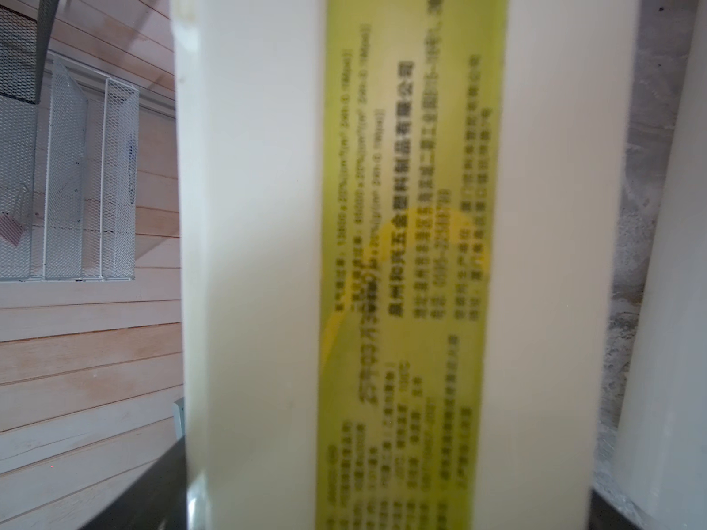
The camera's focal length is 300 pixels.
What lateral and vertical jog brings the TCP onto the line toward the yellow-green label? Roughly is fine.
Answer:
Right: 9mm; up: 95mm.
